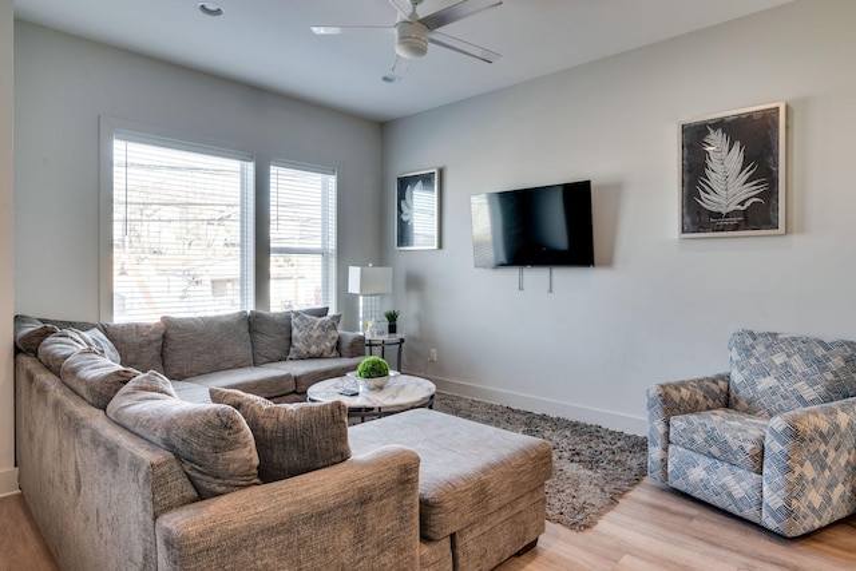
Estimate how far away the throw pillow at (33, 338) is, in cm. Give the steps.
Opposite edges: (14, 329), (57, 329)
True size ~ 23.2 cm
Size in pixels = 57 - 14 = 43 px
Focal length ~ 500 px
Distance = focal length * true size / size in pixels = 500 * 23.2 / 43 = 269.8 cm
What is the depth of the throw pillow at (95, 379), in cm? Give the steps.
Opposite edges: (68, 357), (115, 395)
True size ~ 22.8 cm
Size in pixels = sqrt((115 - 68)**2 + (395 - 357)**2) = 60 px
Distance = focal length * true size / size in pixels = 500 * 22.8 / 60 = 190.0 cm
